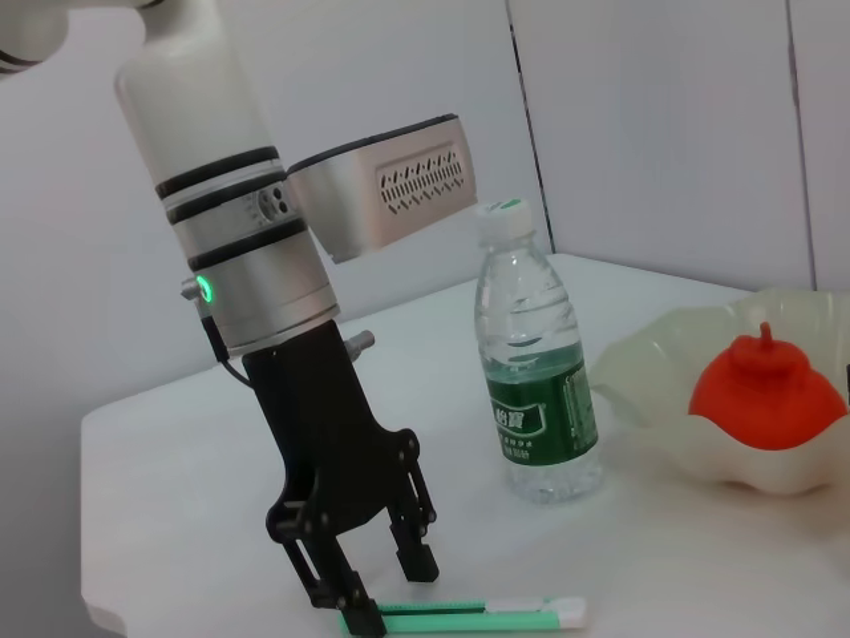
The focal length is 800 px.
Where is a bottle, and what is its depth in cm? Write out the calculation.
Pixel: (526, 326)
Opposite edges: (501, 202), (560, 500)
Apparent span = sqrt((560 - 501)**2 + (500 - 202)**2) = 304 px
Actual span ~ 17.6 cm
Depth = focal length * actual span / apparent span = 800 * 17.6 / 304 = 46.3 cm
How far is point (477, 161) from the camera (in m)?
1.011
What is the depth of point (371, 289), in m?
0.992
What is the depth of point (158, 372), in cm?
90.6
